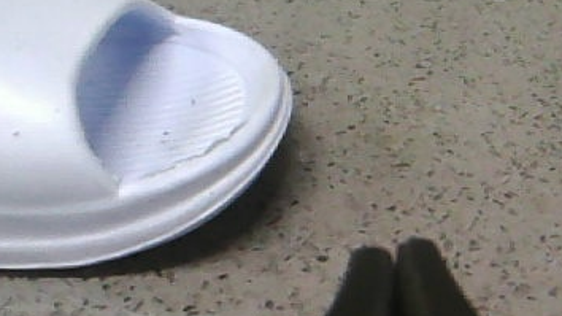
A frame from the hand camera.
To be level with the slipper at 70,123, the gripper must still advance 6cm.
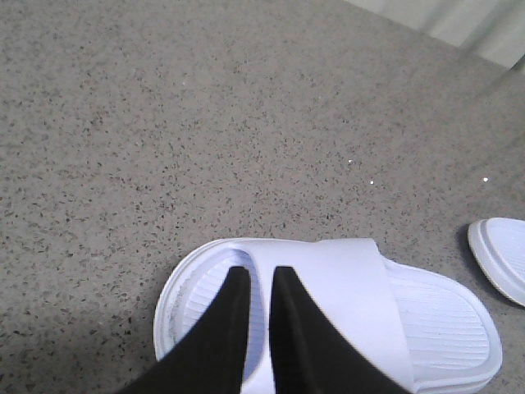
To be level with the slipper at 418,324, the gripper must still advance 11cm.
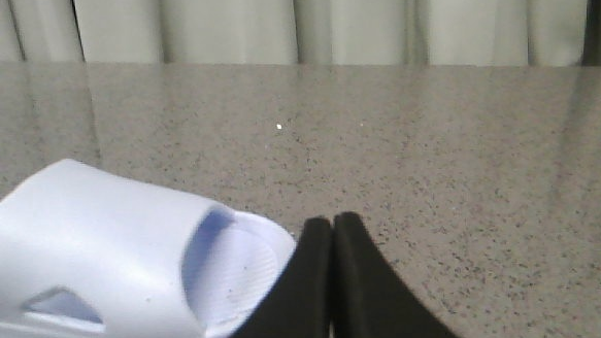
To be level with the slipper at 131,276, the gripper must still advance 6cm.
